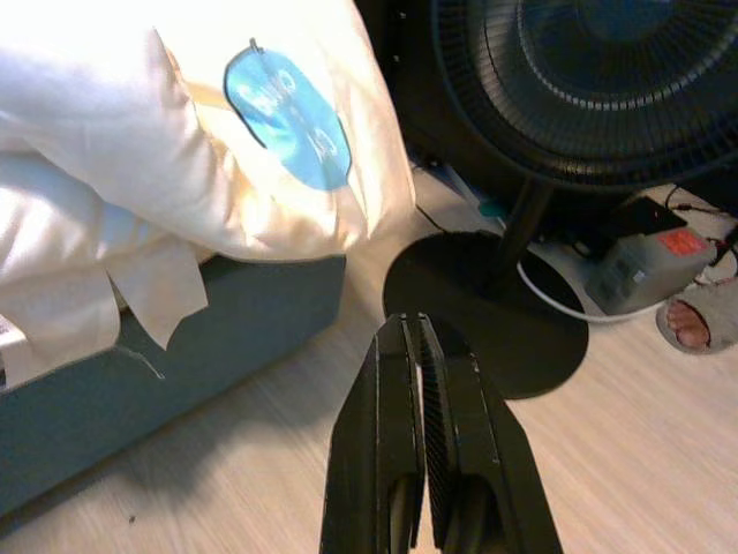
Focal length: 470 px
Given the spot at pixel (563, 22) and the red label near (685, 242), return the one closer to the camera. The spot at pixel (563, 22).
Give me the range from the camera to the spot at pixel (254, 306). 46.0 centimetres.
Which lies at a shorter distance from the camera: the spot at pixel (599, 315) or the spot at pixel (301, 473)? The spot at pixel (301, 473).
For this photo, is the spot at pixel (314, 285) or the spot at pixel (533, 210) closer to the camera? The spot at pixel (314, 285).
